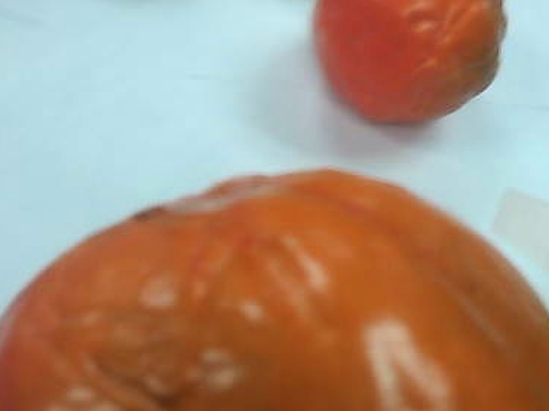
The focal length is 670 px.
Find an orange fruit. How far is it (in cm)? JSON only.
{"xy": [408, 11], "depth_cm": 22.7}
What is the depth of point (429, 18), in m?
0.228
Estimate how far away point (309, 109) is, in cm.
28.0
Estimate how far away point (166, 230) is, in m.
0.073
